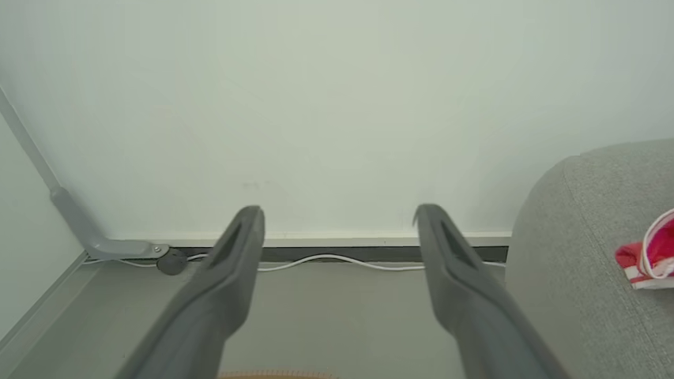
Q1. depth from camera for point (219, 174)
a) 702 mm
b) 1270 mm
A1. a

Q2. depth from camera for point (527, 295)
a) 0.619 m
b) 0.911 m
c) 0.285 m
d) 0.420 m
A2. d

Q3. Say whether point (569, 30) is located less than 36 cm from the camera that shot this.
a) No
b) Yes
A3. a

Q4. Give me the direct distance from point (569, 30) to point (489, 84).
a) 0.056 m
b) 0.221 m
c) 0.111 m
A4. c

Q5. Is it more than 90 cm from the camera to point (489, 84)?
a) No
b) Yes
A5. a

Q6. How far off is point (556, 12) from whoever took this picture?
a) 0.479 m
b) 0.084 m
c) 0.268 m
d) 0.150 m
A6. a

